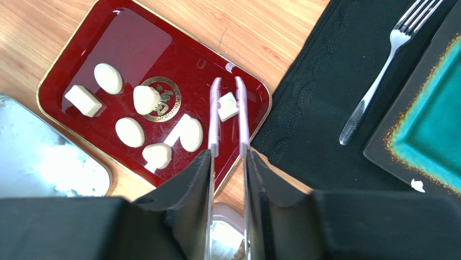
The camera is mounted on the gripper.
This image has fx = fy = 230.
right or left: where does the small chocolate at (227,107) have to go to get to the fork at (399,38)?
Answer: right
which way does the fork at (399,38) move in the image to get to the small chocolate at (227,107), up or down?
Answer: down
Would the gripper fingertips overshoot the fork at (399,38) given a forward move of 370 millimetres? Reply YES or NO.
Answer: YES.
